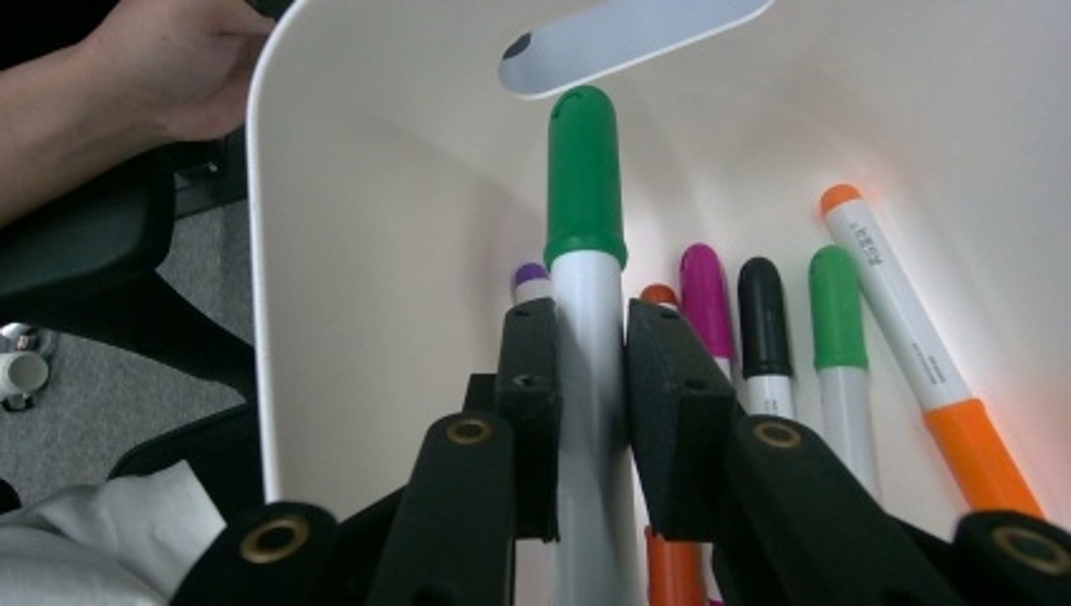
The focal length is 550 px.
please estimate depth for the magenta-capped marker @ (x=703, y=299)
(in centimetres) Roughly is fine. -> 20 centimetres
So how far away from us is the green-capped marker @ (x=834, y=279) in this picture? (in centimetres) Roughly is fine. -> 19 centimetres
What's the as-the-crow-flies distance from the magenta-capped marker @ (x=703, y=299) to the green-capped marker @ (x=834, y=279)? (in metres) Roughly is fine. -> 0.05 metres
